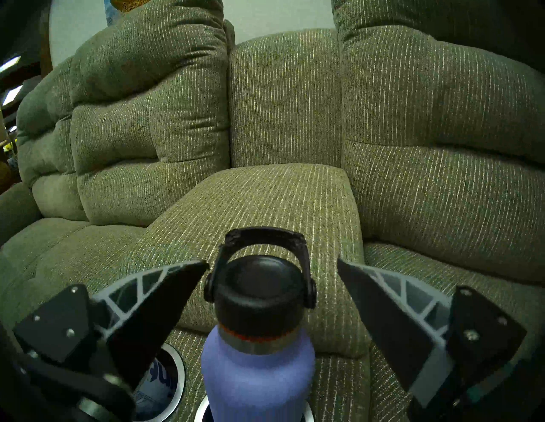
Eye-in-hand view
How far away does pixel (192, 86) sit from the point where this was shot (inches)? Answer: 18.1 inches
Need the camera-distance difference: pixel (336, 137) minus pixel (413, 43). I need it in inches. Answer: 8.5 inches
Please tell me the depth of pixel (407, 277) as seen from the camera. I need it in inches. Answer: 3.0 inches
